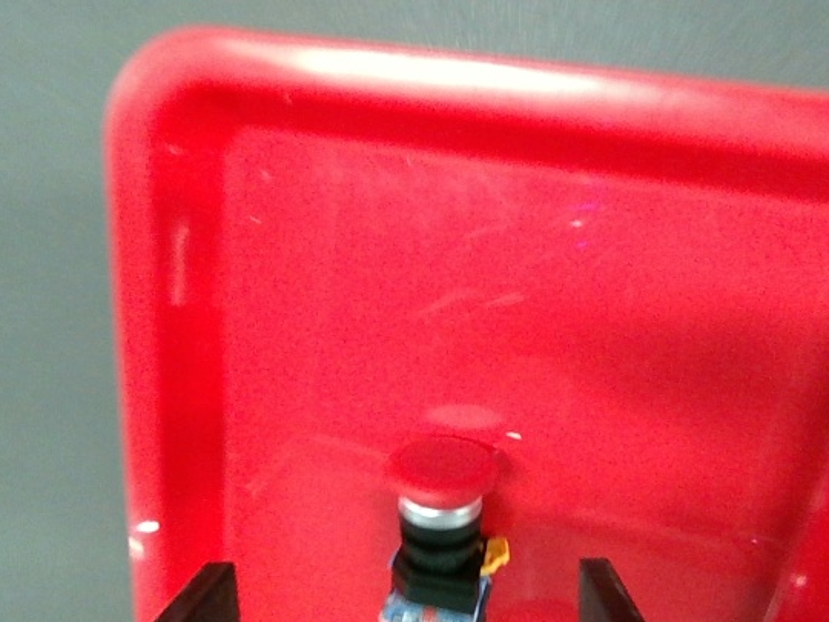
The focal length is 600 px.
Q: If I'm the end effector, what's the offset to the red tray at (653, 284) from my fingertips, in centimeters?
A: 7.4 cm to the right, 8.8 cm up, 2.9 cm forward.
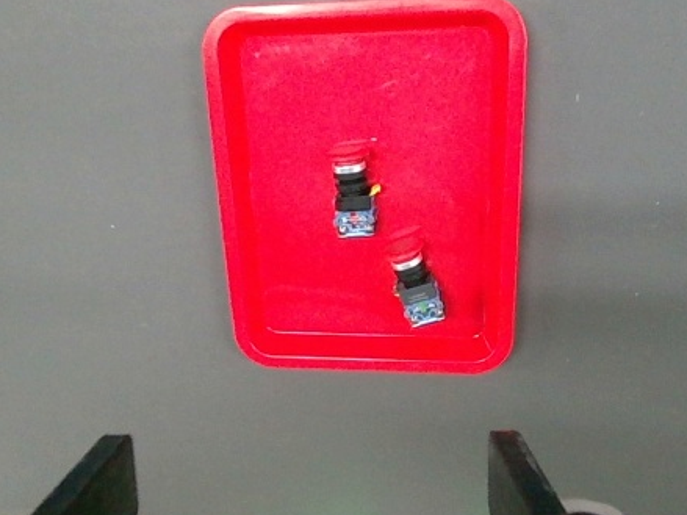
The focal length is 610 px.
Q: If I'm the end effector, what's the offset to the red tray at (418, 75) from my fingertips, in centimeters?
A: 6.6 cm to the right, 17.3 cm up, 37.0 cm forward.
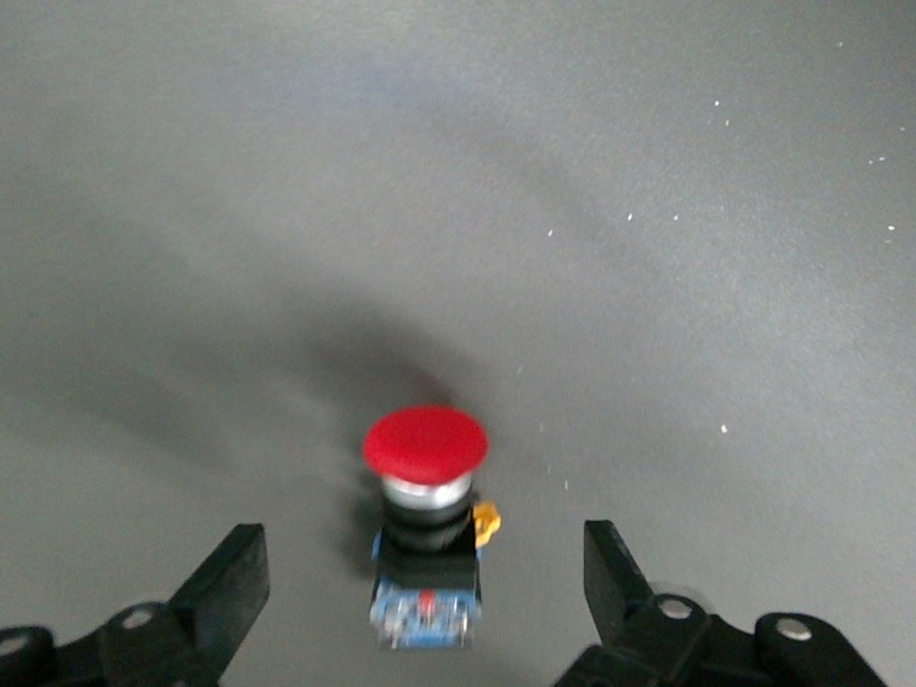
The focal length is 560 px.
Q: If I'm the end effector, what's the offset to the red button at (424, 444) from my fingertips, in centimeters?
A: 0.1 cm to the left, 3.2 cm up, 0.9 cm forward.
